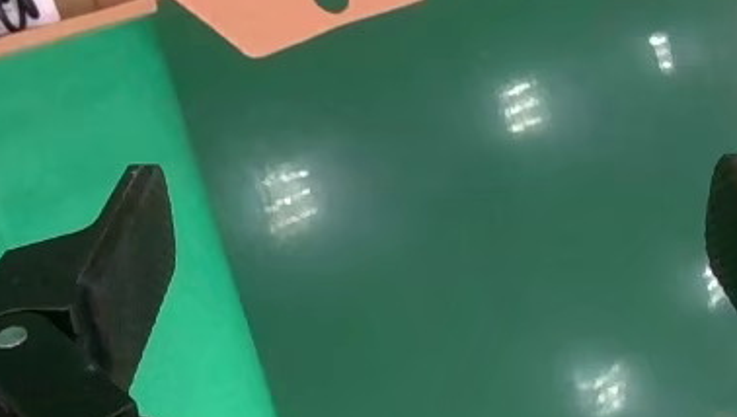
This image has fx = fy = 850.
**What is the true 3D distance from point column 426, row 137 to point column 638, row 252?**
about 28.3 centimeters

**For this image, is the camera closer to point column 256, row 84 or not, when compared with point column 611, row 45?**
yes

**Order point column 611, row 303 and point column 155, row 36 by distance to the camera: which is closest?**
point column 155, row 36

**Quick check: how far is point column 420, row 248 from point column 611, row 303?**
about 23.5 centimeters

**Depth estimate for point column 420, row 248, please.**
about 55.6 centimeters

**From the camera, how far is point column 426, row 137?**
about 56.9 centimeters

